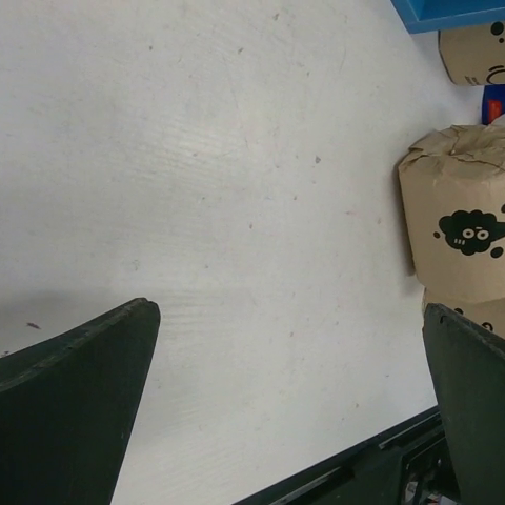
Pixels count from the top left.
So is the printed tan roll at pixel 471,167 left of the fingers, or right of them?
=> Right
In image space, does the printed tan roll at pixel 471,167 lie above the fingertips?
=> Yes
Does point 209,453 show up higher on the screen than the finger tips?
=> No
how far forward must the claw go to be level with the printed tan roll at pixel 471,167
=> 17.6 centimeters
